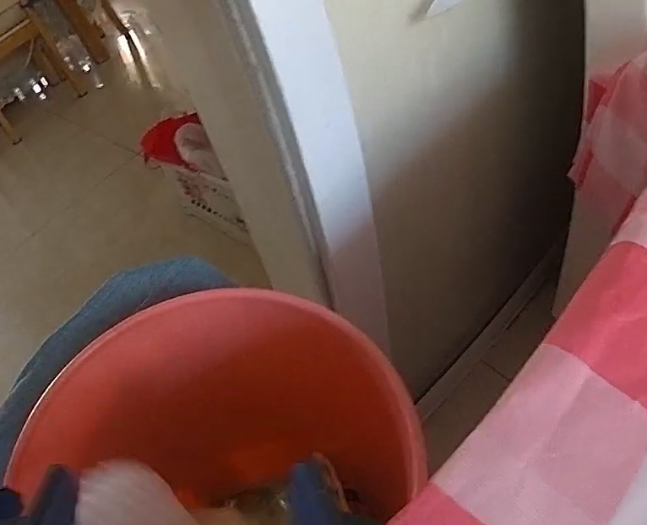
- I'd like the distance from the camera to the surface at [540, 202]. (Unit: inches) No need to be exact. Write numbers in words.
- twenty-eight inches
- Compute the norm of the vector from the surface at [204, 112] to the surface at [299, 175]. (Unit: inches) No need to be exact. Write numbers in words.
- eight inches
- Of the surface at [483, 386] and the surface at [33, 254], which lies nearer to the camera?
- the surface at [483, 386]
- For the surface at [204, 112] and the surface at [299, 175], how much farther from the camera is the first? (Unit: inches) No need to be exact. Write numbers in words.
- six inches
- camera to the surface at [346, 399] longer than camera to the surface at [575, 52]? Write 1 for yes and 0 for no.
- 0
